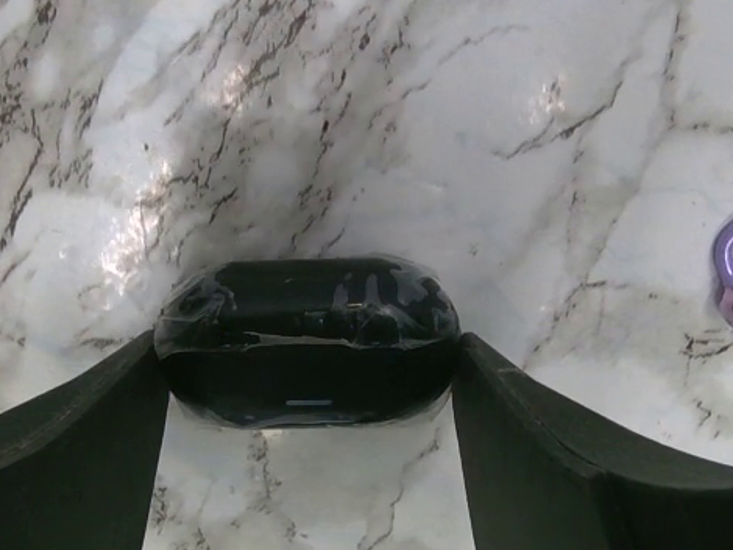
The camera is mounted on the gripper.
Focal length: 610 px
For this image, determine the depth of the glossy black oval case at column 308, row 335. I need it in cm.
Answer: Approximately 12.3 cm.
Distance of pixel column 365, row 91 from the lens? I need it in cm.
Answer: Approximately 13.2 cm.
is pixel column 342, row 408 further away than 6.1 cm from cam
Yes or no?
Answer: Yes.
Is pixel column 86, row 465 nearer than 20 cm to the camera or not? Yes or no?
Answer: Yes.
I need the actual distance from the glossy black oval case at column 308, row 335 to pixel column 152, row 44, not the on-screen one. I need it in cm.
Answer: Approximately 7.0 cm.
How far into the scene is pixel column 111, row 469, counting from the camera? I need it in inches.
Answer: Approximately 4.2 in.
